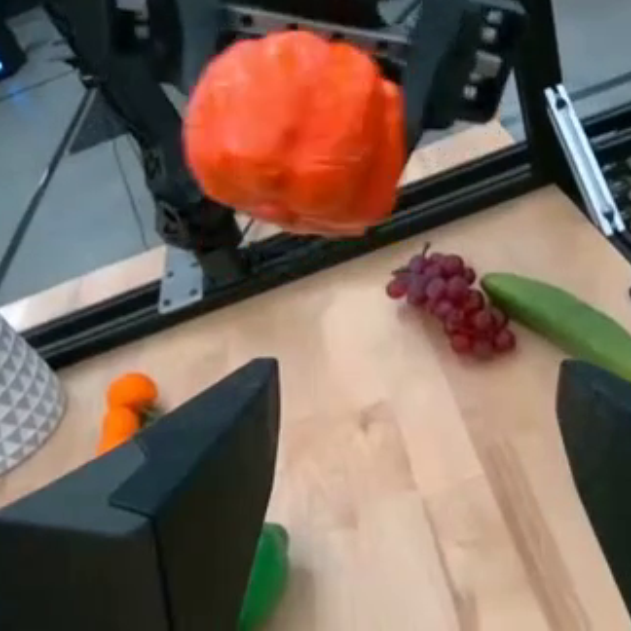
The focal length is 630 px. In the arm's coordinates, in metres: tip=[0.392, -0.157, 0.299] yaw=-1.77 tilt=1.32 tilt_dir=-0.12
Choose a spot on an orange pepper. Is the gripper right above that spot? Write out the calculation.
Orange pepper: at (293, 123)
Going straight down, the gripper lands: below the image
Offset right in the image: about -0.028 m
Offset up in the image: about 0.110 m
Image right, in the arm's axes = (cos(yaw), sin(yaw)) = (cos(-1.77), sin(-1.77)) = (-0.198, -0.980)
Image up, in the arm's axes = (-sin(yaw), cos(yaw)) = (0.980, -0.198)
Move = offset right * image right + offset up * image up = -0.028 * (-0.198, -0.980) + 0.110 * (0.980, -0.198) = (0.113, 0.006) m
Target = tip + move = (0.392, -0.157) + (0.113, 0.006) = (0.505, -0.151) m
Distance to move = sqrt(0.113^2 + 0.006^2) = 0.113 m
Lined up (within 0.02 m)? 0.113 >= 0.02, so no
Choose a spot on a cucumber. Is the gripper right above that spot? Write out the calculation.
Cucumber: at (536, 302)
Going straight down, the gripper lands: below the image
Offset right in the image: about 0.056 m
Offset up in the image: about 0.327 m
Image right, in the arm's axes = (cos(yaw), sin(yaw)) = (cos(-1.77), sin(-1.77)) = (-0.198, -0.980)
Image up, in the arm's axes = (-sin(yaw), cos(yaw)) = (0.980, -0.198)
Move = offset right * image right + offset up * image up = 0.056 * (-0.198, -0.980) + 0.327 * (0.980, -0.198) = (0.309, -0.120) m
Target = tip + move = (0.392, -0.157) + (0.309, -0.120) = (0.701, -0.277) m
Distance to move = sqrt(0.309^2 + (-0.120)^2) = 0.331 m
Lined up (within 0.02 m)? 0.331 >= 0.02, so no
